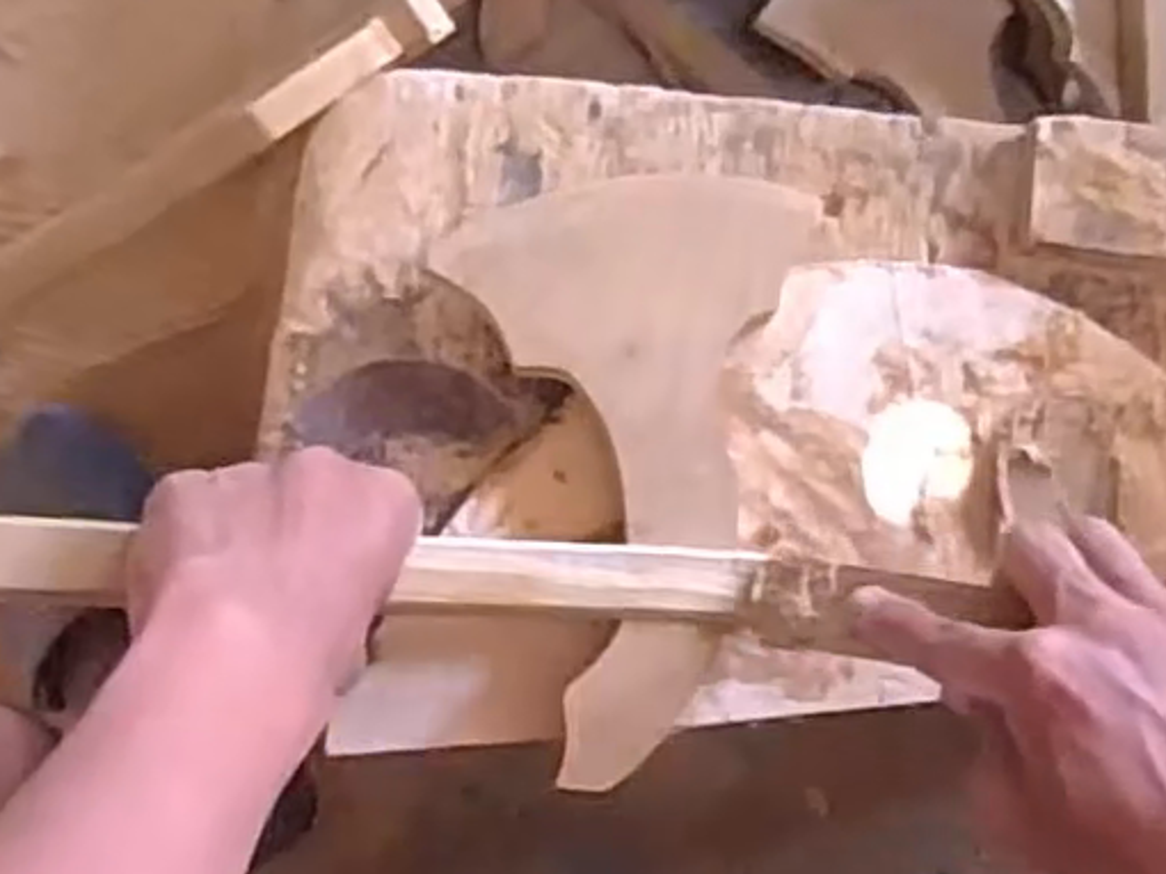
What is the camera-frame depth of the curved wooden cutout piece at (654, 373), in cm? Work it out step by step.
Edge pixels: (611, 179), (611, 788)
Physical span parallel to the image plane ~ 23.6 cm
Apparent span = 788 - 179 = 609 px
Focal length ~ 1400 px
Distance = focal length * physical span / apparent span = 1400 * 23.6 / 609 = 54.3 cm
